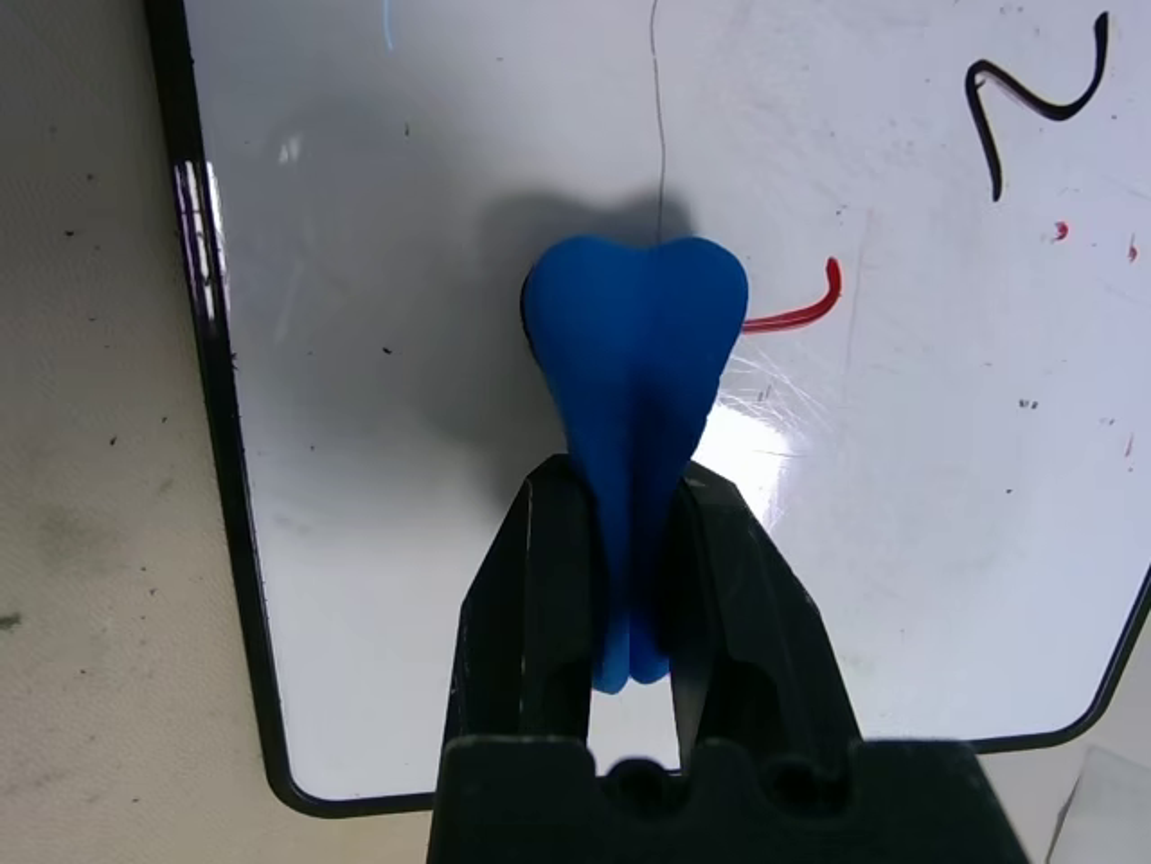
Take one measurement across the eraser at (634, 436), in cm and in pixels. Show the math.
True size ~ 6.9 cm
Endpoints: (634, 247), (634, 679)
Size in the image = 679 - 247 = 432 px
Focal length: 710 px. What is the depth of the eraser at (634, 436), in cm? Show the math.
Depth = focal length * true size / size in the image = 710 * 6.9 / 432 = 11.3 cm
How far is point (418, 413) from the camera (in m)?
0.135
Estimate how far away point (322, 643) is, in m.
0.152
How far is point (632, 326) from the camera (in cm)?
10.8
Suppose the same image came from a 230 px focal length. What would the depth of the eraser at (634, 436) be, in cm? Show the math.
Depth = focal length * true size / size in the image = 230 * 6.9 / 432 = 3.7 cm
